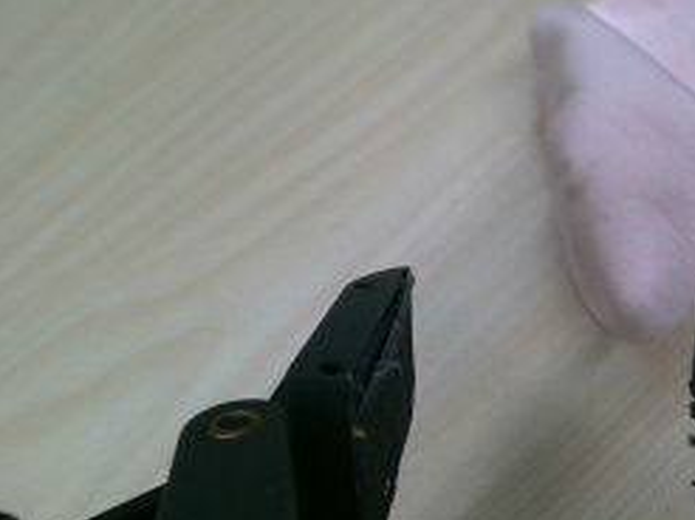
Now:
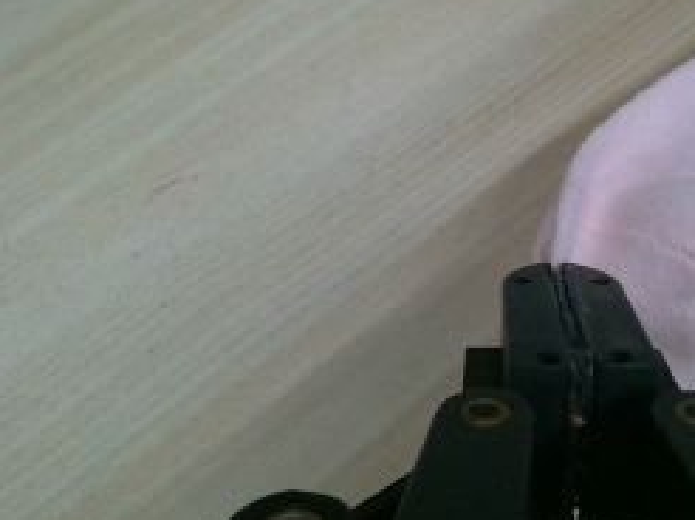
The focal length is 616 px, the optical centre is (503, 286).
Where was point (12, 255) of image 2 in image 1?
out of view
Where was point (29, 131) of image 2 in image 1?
hidden
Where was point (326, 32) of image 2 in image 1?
[523, 290]
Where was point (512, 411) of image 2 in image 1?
on the gripper
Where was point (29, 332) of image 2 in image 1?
out of view
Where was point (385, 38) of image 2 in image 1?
[582, 287]
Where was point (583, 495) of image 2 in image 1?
on the gripper
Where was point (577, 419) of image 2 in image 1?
moved
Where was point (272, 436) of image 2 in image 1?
out of view
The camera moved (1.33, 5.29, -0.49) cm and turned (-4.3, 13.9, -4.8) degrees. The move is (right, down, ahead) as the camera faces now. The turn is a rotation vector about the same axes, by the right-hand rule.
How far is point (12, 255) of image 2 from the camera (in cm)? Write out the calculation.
Match in image 1: out of view, so can't triangulate
Depth by eye ≈ 12.7 cm
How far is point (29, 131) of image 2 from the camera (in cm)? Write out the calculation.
Match in image 1: hidden, so can't triangulate
Depth by eye ≈ 13.4 cm
